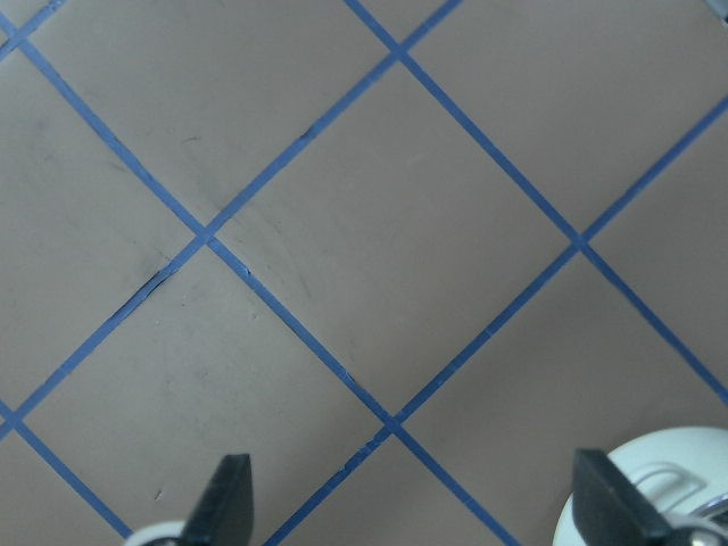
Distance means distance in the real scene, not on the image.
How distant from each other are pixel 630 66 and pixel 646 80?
19 mm

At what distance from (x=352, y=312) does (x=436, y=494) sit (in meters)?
0.18

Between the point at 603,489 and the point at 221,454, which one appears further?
the point at 221,454

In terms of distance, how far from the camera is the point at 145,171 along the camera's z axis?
0.47m

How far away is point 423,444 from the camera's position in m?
0.48

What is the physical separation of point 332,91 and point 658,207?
1.033ft

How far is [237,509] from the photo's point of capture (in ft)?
0.43

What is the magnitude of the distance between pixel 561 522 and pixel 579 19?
44.6 centimetres

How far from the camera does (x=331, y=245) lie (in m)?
0.47

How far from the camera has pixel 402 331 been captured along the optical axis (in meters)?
0.48

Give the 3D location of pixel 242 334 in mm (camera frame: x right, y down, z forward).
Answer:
(-113, 56, 471)

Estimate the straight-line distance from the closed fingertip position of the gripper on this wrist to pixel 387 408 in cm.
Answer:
32.2

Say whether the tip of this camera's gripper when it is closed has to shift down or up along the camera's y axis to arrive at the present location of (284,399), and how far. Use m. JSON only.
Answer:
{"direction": "down", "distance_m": 0.056}

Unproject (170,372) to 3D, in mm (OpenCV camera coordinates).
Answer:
(-177, 90, 469)

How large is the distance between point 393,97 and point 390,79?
0.054 feet

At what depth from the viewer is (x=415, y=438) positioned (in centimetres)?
47.7

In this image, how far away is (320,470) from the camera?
0.47 m

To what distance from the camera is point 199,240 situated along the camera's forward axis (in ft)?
1.54

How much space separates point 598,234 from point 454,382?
0.619ft

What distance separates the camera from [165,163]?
468mm

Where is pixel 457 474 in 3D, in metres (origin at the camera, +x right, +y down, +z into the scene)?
(0.081, 0.185, 0.478)

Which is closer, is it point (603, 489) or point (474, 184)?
point (603, 489)

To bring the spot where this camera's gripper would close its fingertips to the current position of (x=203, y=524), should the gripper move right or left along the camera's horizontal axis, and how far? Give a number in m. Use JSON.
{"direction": "left", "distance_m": 0.047}

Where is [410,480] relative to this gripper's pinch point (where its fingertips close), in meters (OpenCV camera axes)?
(0.025, 0.131, 0.316)

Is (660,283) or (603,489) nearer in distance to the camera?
(603,489)
